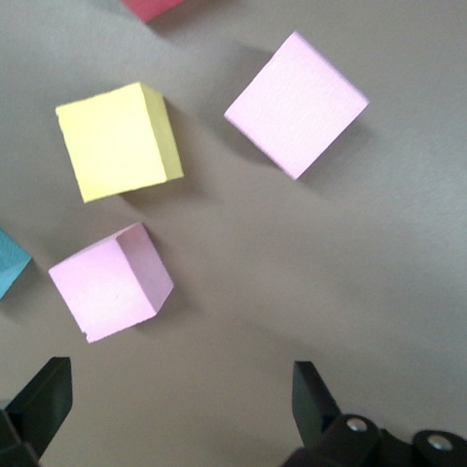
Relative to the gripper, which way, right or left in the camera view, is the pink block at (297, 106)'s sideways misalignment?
Right

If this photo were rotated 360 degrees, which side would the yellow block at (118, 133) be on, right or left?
Left

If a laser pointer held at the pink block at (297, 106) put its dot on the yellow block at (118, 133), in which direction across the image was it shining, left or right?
Left

